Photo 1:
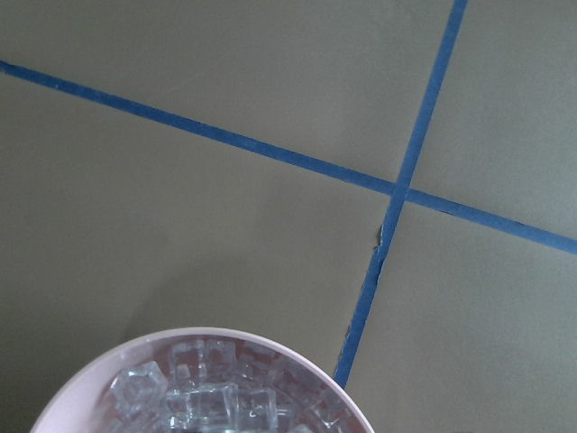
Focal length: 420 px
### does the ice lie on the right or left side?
Left.

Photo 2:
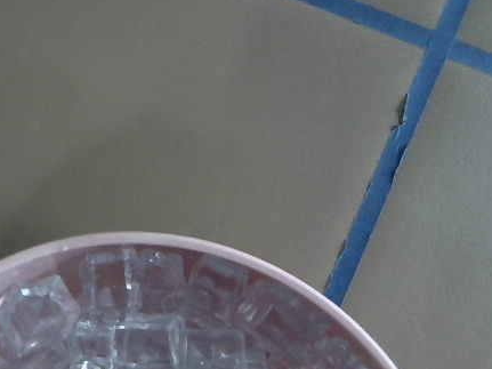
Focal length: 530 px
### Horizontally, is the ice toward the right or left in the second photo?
Left.

